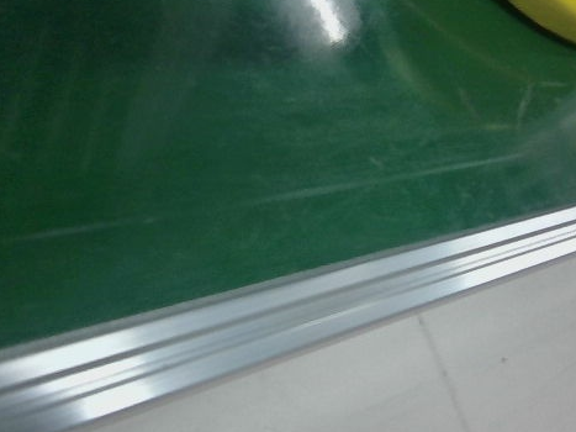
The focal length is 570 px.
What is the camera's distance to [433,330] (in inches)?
17.26

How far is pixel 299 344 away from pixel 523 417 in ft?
1.165

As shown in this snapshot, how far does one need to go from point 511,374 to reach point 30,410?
0.411 metres

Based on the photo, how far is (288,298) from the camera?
0.555 feet

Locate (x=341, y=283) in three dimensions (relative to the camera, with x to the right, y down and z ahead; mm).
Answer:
(17, 21, 179)

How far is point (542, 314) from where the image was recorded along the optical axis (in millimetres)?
498

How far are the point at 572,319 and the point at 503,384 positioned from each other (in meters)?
0.121

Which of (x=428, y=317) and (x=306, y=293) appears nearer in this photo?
(x=306, y=293)

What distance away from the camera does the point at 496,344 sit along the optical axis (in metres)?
0.460

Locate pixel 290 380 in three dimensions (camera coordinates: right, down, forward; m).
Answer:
(0.002, 0.108, 0.371)

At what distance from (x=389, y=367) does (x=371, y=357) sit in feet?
0.051

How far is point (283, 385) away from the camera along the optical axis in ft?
1.206

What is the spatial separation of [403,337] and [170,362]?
0.997 ft

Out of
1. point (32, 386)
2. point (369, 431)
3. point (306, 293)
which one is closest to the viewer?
point (32, 386)

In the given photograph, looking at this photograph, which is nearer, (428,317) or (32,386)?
(32,386)

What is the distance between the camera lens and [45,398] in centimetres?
13.4

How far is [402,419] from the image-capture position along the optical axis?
39.4 cm

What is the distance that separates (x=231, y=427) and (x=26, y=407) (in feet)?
0.749

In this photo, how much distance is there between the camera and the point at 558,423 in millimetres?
454

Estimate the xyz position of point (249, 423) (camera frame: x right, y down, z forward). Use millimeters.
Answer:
(-23, 127, 348)

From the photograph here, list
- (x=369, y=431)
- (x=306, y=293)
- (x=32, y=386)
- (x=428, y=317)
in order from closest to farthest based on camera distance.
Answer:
(x=32, y=386), (x=306, y=293), (x=369, y=431), (x=428, y=317)

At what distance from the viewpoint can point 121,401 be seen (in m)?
0.140
